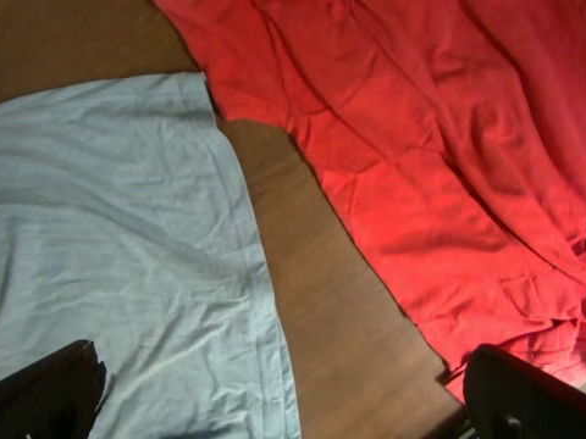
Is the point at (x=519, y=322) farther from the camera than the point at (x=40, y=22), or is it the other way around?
the point at (x=519, y=322)
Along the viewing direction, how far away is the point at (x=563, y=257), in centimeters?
about 38.7 centimetres
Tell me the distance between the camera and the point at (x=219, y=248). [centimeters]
about 37.9 centimetres
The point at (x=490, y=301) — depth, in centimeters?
about 40.5 centimetres
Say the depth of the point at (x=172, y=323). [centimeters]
about 38.5 centimetres
